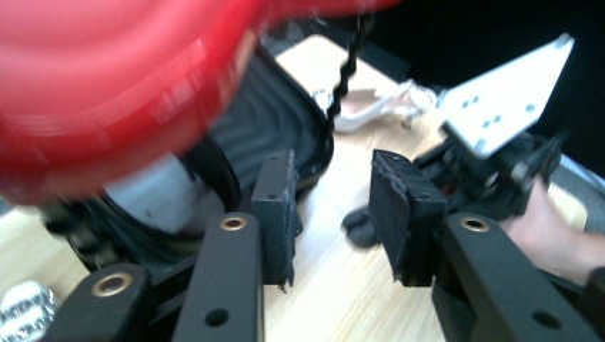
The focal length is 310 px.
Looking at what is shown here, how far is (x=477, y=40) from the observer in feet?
4.122

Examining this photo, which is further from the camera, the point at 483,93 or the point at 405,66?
the point at 405,66

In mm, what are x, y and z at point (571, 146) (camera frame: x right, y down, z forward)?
(1199, -112, 1371)

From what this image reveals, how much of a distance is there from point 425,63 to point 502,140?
1.447 m

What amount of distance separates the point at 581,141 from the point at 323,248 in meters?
1.518

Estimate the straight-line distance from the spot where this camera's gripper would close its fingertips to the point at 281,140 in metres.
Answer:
0.256

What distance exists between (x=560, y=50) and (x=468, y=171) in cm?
8.7

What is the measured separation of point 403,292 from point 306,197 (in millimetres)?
180

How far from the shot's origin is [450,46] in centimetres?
133.6

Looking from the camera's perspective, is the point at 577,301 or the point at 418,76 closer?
the point at 577,301

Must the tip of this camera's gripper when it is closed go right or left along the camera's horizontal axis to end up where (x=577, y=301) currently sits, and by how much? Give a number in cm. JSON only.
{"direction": "right", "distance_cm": 4.4}

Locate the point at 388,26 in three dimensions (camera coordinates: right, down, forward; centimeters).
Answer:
(40.3, -67.9, 144.4)

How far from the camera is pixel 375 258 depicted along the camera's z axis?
415mm

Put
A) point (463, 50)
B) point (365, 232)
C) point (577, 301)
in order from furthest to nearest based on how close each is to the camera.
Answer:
point (463, 50) → point (365, 232) → point (577, 301)

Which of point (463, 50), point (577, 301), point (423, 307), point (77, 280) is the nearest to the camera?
point (577, 301)

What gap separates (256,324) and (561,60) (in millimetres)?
224

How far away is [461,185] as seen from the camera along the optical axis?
222mm

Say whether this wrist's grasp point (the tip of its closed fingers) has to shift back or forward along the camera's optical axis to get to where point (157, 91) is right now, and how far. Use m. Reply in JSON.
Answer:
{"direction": "forward", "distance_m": 0.020}

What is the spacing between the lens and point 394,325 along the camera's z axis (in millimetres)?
371

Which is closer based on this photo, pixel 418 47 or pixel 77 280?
pixel 77 280

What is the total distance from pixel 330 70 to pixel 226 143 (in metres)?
0.360

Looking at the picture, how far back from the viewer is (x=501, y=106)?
182 millimetres

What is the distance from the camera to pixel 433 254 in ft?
0.258

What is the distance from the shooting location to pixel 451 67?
4.562ft

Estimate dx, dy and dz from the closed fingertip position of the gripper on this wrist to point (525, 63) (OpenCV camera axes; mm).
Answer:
(126, -68, 76)

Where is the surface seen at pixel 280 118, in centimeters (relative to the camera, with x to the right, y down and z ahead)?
(-2.6, -6.2, 36.6)

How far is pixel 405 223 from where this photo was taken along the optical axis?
78mm
